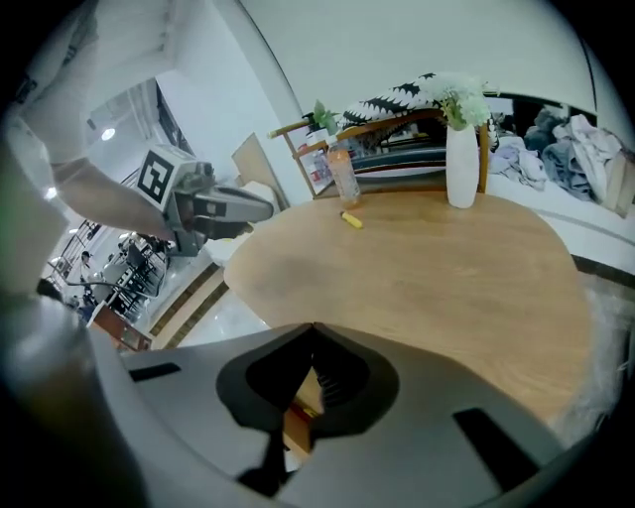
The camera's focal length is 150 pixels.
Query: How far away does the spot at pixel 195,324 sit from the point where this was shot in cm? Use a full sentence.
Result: The image puts the spot at pixel 195,324 at a depth of 108.0 centimeters.
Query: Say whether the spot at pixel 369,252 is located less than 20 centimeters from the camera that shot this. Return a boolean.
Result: False
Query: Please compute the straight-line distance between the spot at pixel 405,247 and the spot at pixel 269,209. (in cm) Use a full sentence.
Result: The Euclidean distance from the spot at pixel 405,247 to the spot at pixel 269,209 measures 25.3 centimeters.
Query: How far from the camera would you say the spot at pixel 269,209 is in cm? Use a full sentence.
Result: The camera sees the spot at pixel 269,209 at a depth of 19.8 centimeters.
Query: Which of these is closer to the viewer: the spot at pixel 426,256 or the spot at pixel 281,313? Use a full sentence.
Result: The spot at pixel 426,256 and the spot at pixel 281,313 differ in depth, and the closer of them is the spot at pixel 426,256.
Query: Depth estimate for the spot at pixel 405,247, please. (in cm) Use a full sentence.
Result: The camera is separated from the spot at pixel 405,247 by 26.8 centimeters.
